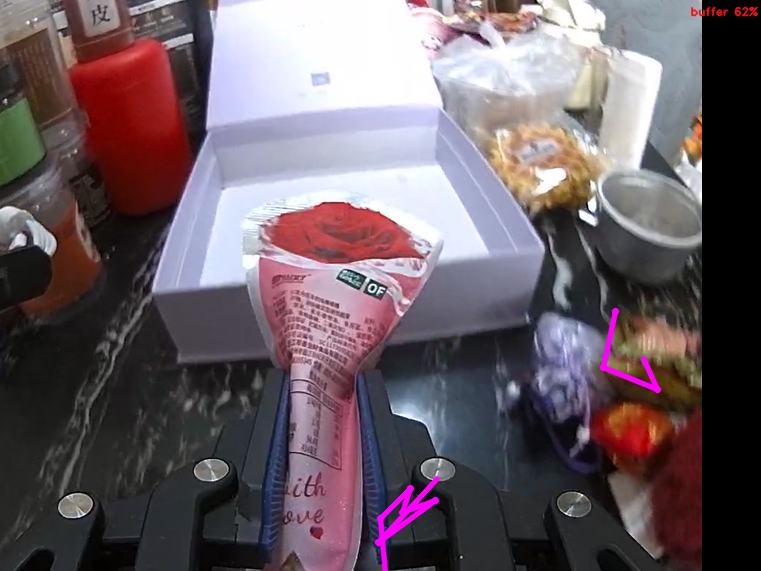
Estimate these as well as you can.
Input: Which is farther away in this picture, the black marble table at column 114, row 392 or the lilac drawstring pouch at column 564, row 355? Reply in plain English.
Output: Looks like the black marble table.
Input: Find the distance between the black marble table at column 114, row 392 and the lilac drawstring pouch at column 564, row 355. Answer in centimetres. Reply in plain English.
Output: About 25.7 cm.
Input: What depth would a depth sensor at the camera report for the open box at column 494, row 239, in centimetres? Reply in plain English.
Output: Somewhere near 30.8 cm.
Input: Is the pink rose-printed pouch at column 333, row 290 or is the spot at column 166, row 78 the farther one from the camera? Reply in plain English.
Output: The spot at column 166, row 78 is the farther one.
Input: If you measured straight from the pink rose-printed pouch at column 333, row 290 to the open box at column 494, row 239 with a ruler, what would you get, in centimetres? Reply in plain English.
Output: The distance is about 20.4 cm.
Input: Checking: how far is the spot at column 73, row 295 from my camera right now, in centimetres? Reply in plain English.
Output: Depth: 28.5 cm.
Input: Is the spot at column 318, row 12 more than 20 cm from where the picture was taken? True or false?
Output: true
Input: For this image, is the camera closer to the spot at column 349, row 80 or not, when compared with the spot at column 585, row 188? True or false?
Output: false
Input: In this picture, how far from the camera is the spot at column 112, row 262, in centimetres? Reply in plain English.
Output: About 34.2 cm from the camera.
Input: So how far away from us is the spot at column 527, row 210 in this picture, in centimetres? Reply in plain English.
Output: 33.8 cm or so.
